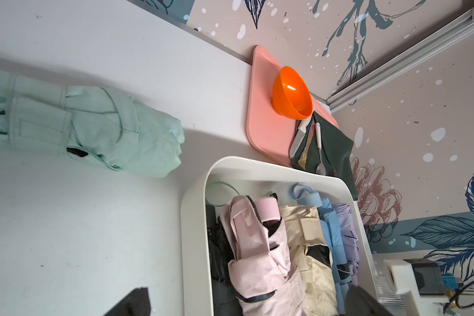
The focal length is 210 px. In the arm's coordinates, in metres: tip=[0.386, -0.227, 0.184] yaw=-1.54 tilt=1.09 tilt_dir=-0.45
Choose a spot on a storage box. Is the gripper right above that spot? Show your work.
Storage box: pixel (196, 270)
Where the gripper would land: (138, 287)
Offset right in the picture ≈ 0.035 m
Offset up in the picture ≈ 0.015 m
Picture right, in the arm's axes = (cos(yaw), sin(yaw)) = (cos(-1.54), sin(-1.54)) = (0.031, -1.000)
Picture up, in the arm's axes = (-sin(yaw), cos(yaw)) = (1.000, 0.031)
Move = offset right × picture right + offset up × picture up = 0.035 × (0.031, -1.000) + 0.015 × (1.000, 0.031) = (0.016, -0.035) m
Target = tip + move = (0.386, -0.227) + (0.016, -0.035) = (0.402, -0.262) m
Length of the move = √(0.016² + (-0.035)²) = 0.038 m
Lined up (within 0.02 m)? 0.038 ≥ 0.02, so no
